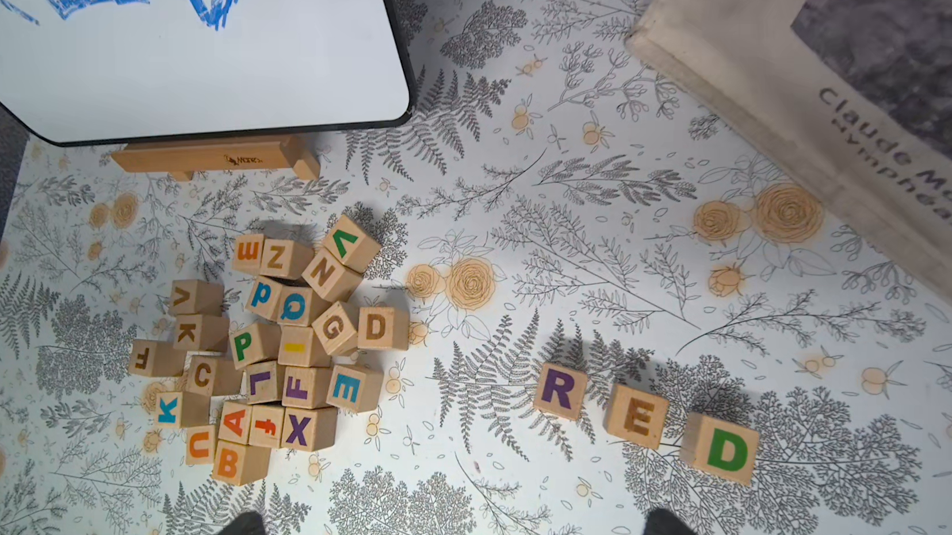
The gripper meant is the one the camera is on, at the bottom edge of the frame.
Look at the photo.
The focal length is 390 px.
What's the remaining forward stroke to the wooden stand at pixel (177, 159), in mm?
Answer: Looks like 311 mm.
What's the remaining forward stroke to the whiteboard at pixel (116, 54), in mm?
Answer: Looks like 306 mm.
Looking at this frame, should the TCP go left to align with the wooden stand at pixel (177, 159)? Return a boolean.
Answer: true
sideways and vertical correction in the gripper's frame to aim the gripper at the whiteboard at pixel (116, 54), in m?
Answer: The alignment correction needed for the whiteboard at pixel (116, 54) in the gripper's own frame is 0.277 m left and 0.123 m up.
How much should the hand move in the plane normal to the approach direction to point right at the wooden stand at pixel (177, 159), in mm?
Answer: It's 254 mm left and 46 mm up in the gripper's frame.
